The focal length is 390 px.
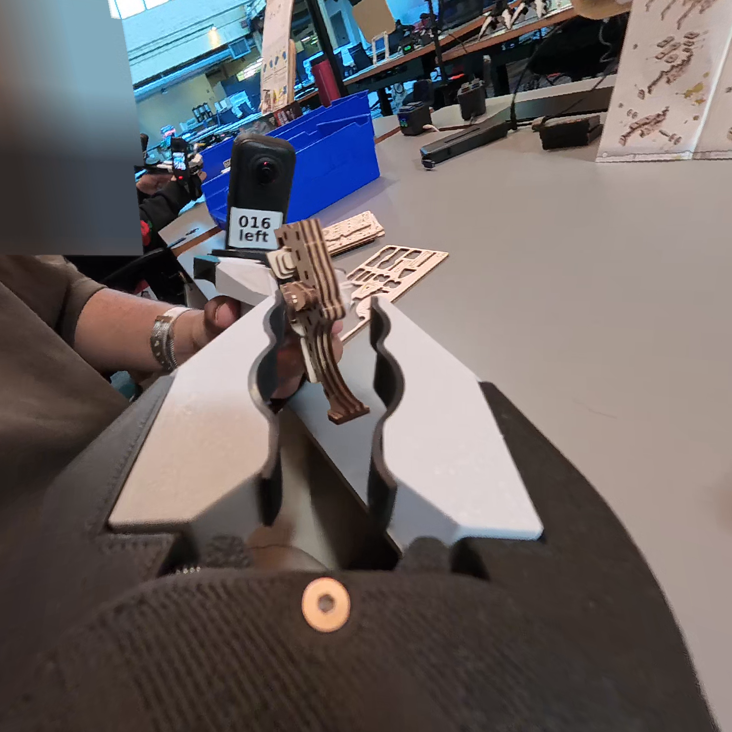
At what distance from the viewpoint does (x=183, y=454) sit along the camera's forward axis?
0.239 feet

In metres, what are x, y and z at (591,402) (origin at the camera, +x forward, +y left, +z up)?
(0.227, -0.119, -0.018)

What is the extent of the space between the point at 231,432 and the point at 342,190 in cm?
67.1

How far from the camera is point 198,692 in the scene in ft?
0.146

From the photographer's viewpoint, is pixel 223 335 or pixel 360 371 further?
pixel 360 371

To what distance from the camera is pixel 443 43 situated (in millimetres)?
2075

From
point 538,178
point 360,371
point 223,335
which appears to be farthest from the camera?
point 538,178

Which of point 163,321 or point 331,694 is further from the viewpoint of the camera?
point 163,321

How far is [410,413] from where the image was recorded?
86mm

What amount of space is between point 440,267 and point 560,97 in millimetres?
530

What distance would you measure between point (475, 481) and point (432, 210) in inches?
19.02

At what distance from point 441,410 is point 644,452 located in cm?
16.0

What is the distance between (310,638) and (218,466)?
33mm

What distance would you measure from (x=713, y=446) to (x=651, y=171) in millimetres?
319

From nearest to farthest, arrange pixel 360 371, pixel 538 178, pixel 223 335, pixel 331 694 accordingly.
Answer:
pixel 331 694 < pixel 223 335 < pixel 360 371 < pixel 538 178

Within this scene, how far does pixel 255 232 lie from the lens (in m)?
0.289

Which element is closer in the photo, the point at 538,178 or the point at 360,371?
the point at 360,371

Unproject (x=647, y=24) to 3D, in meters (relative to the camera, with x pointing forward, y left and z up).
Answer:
(0.377, -0.267, 0.328)

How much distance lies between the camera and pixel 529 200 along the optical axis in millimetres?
427

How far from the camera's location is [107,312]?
1.096 feet

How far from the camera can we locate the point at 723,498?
0.178 meters

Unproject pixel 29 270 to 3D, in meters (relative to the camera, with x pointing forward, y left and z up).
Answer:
(0.296, 0.281, 0.080)

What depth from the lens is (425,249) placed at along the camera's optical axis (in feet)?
1.390
